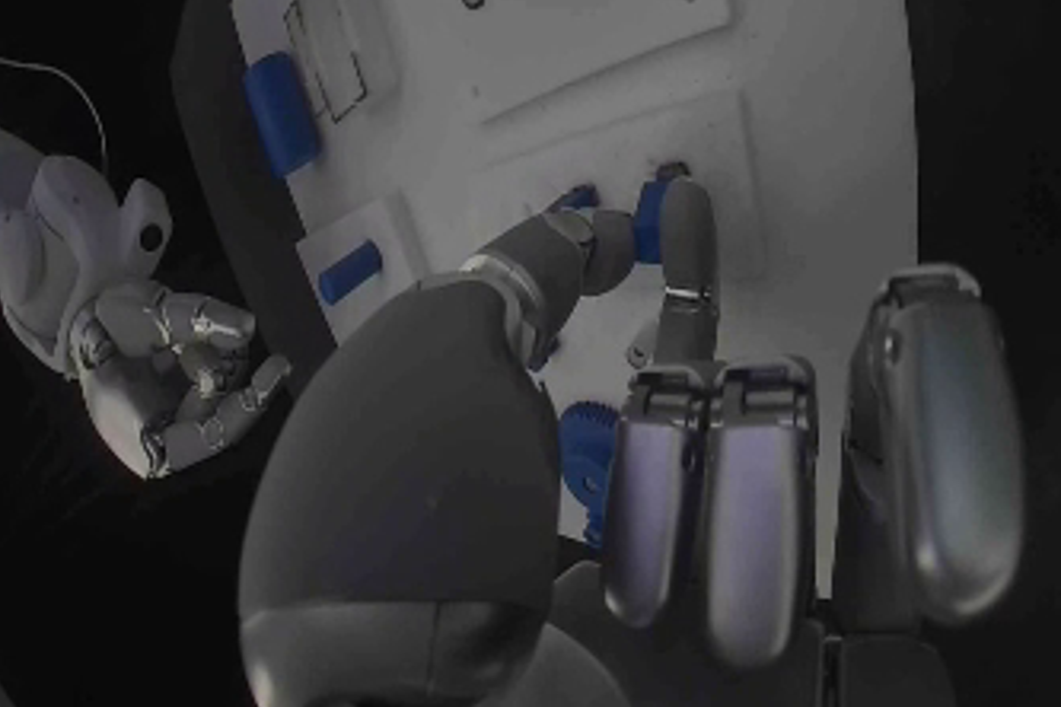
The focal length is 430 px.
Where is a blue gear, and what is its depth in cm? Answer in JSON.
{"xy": [587, 431], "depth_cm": 21.1}
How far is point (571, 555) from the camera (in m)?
0.29
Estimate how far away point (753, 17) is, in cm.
11.3
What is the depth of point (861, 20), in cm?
9.8
